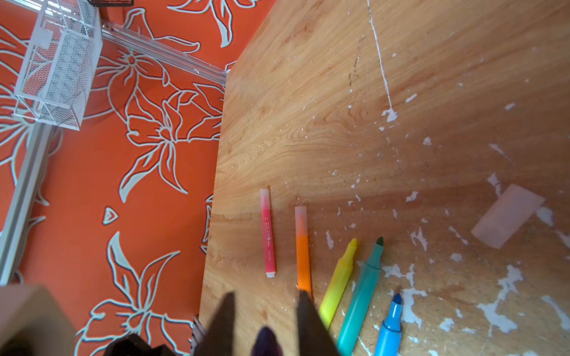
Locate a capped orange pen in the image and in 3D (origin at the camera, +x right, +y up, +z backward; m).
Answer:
(302, 246), at (0.020, -0.080, -0.290)

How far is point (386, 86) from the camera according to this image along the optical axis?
0.24 metres

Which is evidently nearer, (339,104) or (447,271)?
(447,271)

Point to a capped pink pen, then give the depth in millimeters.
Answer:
(267, 233), 368 millimeters

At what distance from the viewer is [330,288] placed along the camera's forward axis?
0.24 metres

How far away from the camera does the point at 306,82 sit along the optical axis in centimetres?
36.0

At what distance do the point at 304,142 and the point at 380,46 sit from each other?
141 millimetres

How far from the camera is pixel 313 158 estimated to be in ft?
1.04

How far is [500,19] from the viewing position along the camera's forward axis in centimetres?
17.1

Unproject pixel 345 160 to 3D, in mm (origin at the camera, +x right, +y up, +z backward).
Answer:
(68, 19, -268)

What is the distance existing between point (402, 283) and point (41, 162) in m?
0.73

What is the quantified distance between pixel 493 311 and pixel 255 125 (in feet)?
1.44

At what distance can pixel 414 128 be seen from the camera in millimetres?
210

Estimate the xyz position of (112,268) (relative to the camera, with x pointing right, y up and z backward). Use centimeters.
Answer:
(-43.9, -21.5, -54.7)

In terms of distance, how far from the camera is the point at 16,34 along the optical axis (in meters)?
0.50

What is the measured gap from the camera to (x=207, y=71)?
2.495 ft

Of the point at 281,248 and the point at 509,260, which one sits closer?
the point at 509,260

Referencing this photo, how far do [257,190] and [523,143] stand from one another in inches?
13.90

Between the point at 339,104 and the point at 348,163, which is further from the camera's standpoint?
the point at 339,104
